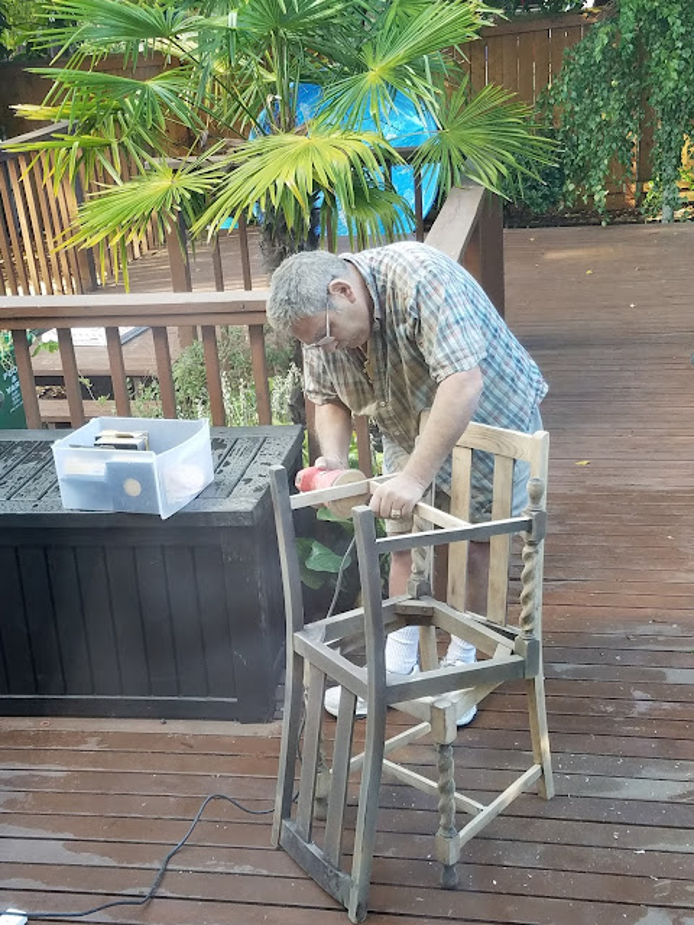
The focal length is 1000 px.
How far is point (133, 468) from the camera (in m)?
2.312
